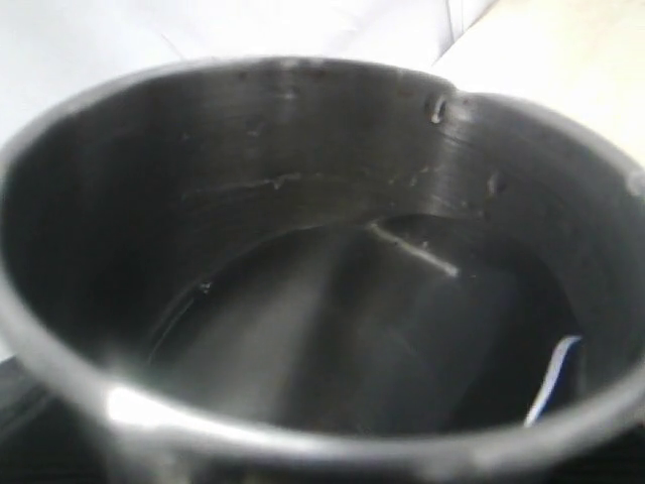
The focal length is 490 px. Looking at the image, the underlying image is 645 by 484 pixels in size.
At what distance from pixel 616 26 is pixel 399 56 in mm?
250

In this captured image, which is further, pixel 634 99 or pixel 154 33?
pixel 634 99

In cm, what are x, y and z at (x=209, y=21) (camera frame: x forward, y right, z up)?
(44.2, -9.8, 17.5)

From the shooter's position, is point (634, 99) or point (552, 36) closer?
point (634, 99)

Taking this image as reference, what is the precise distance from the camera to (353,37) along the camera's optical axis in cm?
58.2

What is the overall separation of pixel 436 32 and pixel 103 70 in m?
0.49

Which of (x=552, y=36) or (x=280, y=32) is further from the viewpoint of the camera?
(x=552, y=36)

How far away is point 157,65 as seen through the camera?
1.359 feet

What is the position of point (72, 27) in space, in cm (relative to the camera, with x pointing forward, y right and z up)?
(36.2, -17.9, 13.8)

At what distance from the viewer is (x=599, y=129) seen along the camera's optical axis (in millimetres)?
449

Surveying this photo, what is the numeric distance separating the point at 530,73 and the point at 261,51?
0.31 metres

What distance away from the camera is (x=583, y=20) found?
0.62m

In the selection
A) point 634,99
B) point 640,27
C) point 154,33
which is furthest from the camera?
point 640,27

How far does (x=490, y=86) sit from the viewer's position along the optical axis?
23.10 inches

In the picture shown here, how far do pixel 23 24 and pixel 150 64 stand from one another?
0.09 meters

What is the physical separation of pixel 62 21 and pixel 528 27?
0.57 m

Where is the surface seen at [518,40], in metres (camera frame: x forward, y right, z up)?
(0.651, 0.258, 0.232)

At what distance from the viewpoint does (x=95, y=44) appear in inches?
14.76

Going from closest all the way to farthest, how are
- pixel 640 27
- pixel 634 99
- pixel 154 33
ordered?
pixel 154 33 < pixel 634 99 < pixel 640 27

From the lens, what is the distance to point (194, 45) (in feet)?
1.43

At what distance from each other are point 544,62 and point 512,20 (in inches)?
6.34

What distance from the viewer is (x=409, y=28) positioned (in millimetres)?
659

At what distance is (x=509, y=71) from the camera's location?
23.49 inches
